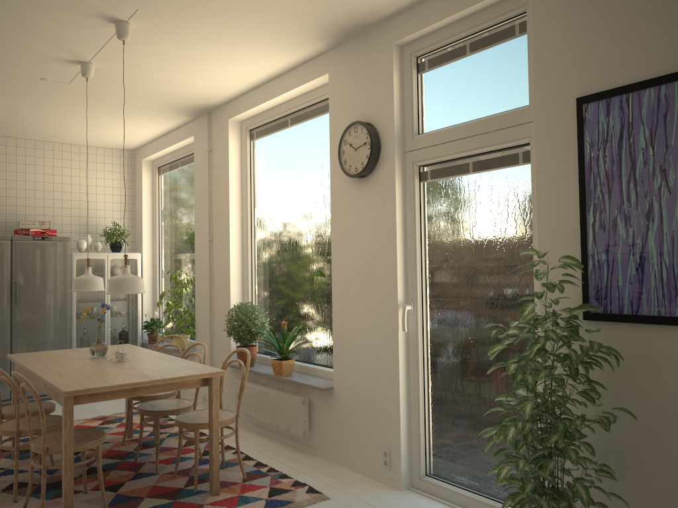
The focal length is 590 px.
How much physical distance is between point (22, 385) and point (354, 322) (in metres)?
1.98

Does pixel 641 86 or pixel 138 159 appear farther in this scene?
pixel 138 159

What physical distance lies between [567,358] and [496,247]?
96cm

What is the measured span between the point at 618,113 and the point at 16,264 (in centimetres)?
588

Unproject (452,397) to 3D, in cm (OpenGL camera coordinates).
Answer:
(66, -85, -339)

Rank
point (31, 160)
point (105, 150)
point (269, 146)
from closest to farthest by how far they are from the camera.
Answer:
1. point (269, 146)
2. point (31, 160)
3. point (105, 150)

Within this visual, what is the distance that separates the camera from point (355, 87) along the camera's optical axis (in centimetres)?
394

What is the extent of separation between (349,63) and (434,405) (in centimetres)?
230

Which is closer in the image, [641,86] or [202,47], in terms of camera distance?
[641,86]

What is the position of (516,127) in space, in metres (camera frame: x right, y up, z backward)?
(0.91, 0.63, -3.02)

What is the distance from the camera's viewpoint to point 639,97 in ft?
7.96

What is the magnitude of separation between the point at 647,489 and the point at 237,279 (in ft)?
12.4

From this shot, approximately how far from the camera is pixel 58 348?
6.35 m

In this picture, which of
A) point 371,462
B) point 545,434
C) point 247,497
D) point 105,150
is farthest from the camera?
point 105,150

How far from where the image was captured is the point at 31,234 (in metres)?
6.28

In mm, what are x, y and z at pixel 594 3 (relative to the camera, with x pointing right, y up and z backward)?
(1133, 1091, -2600)

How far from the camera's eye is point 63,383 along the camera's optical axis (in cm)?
315

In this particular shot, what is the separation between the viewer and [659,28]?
238 cm

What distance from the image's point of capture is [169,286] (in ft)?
22.9

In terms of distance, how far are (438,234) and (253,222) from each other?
2.35m

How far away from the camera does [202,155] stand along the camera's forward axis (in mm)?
5859

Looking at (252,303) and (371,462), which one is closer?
(371,462)

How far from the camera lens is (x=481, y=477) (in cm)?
322
